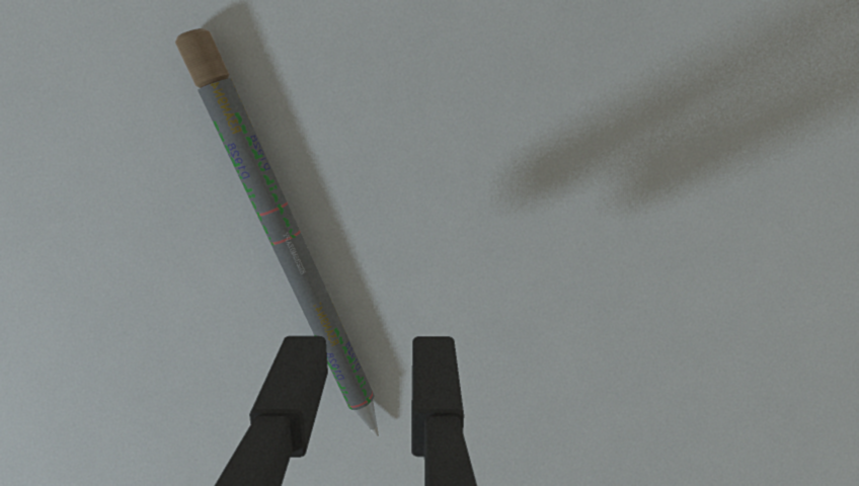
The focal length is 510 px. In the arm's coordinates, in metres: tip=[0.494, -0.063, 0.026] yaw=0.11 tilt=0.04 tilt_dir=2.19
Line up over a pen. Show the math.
Pen: at (275, 216)
Spot straight below the gripper: (382, 290)
Offset right in the image ≈ -0.028 m
Offset up in the image ≈ 0.024 m
Image right, in the arm's axes = (cos(yaw), sin(yaw)) = (cos(0.11), sin(0.11)) = (0.994, 0.110)
Image up, in the arm's axes = (-sin(yaw), cos(yaw)) = (-0.110, 0.994)
Move = offset right · image right + offset up · image up = -0.028 · (0.994, 0.110) + 0.024 · (-0.110, 0.994) = (-0.030, 0.021) m
New position = tip + move = (0.494, -0.063) + (-0.030, 0.021) = (0.464, -0.042) m
Length of the move = √((-0.030)² + 0.021²) = 0.037 m
Lined up already (within 0.02 m)? 0.037 ≥ 0.02, so no
